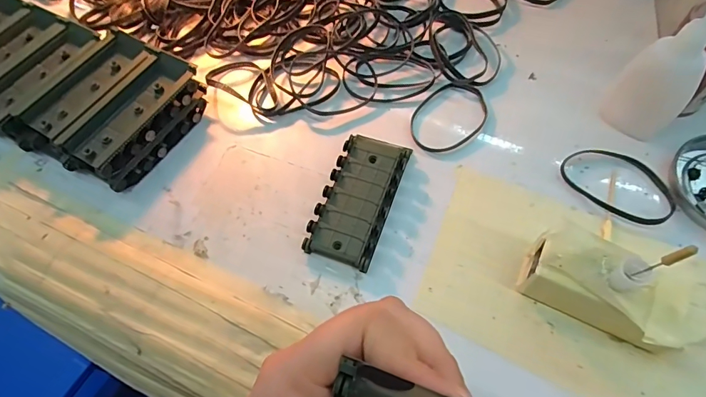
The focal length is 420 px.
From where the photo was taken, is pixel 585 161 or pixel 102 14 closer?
pixel 585 161

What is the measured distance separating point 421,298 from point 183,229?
0.524 ft

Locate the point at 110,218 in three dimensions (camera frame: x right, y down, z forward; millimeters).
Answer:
(-164, 13, 286)

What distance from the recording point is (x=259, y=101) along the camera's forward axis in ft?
1.090

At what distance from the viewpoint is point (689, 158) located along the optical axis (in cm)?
28.8

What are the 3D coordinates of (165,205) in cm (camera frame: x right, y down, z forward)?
(-12.8, 0.5, 28.7)

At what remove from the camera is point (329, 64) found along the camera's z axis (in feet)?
1.105

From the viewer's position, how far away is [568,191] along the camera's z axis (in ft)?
0.920

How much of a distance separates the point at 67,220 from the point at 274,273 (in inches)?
5.77

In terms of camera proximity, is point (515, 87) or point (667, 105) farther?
point (515, 87)

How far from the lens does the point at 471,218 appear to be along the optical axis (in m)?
0.275

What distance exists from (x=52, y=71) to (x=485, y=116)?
0.327 meters

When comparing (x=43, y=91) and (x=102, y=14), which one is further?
(x=102, y=14)

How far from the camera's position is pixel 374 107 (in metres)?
0.324

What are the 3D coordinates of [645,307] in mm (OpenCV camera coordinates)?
(144, 54, 208)

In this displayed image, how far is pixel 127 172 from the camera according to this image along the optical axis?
0.287 meters

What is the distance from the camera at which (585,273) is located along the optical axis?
21.7cm

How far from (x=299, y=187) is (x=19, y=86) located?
22.4 cm

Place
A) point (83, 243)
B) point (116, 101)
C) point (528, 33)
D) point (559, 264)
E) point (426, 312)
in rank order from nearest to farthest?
1. point (559, 264)
2. point (426, 312)
3. point (83, 243)
4. point (116, 101)
5. point (528, 33)

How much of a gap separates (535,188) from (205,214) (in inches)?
8.75

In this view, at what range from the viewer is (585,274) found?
0.216 metres

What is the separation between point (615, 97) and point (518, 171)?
0.085m

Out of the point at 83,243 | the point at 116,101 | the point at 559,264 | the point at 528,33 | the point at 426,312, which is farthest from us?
the point at 528,33
